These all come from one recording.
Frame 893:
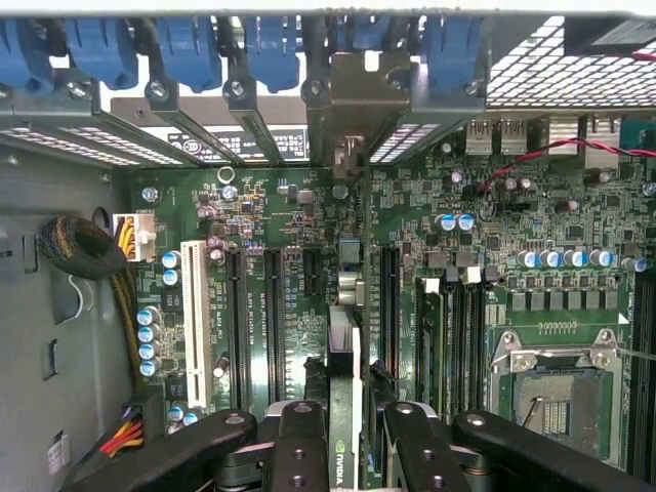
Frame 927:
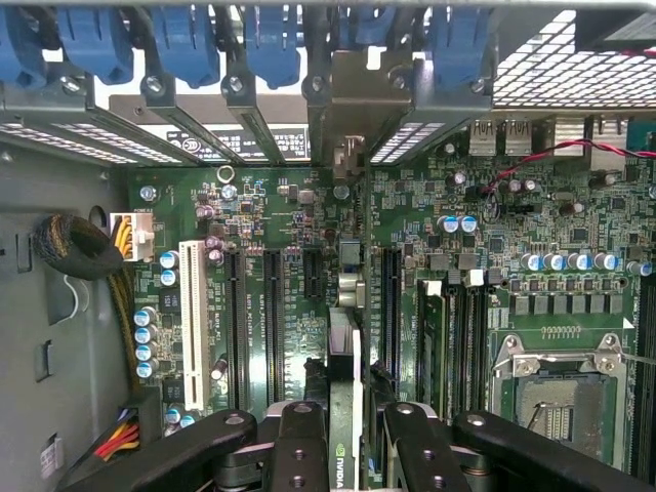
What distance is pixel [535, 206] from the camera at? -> 20.6 cm
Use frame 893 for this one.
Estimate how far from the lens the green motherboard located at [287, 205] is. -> 21.4 cm
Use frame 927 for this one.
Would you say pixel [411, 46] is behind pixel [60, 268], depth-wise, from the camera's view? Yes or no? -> No
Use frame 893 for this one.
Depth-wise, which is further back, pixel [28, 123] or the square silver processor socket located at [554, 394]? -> The square silver processor socket located at [554, 394]
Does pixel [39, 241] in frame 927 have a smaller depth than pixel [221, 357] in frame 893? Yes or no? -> Yes
